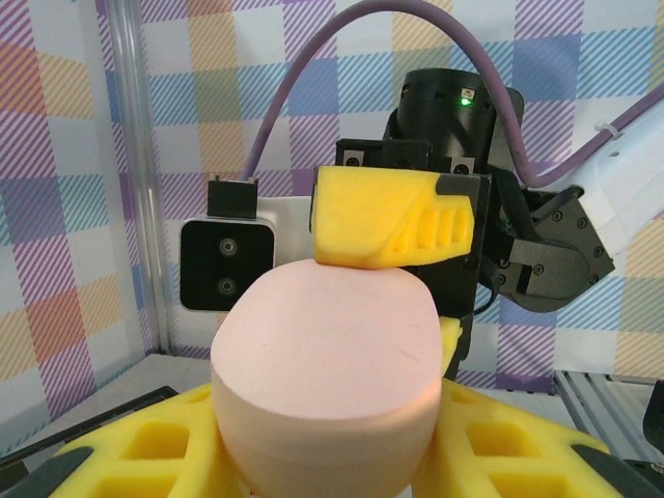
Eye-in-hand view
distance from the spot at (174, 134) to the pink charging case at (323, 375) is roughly 79.2 cm
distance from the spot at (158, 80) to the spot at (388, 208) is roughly 78.1 cm
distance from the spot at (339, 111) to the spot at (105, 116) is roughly 41.0 cm
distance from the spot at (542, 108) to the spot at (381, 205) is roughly 62.0 cm
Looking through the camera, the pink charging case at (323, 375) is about 5.7 cm away.
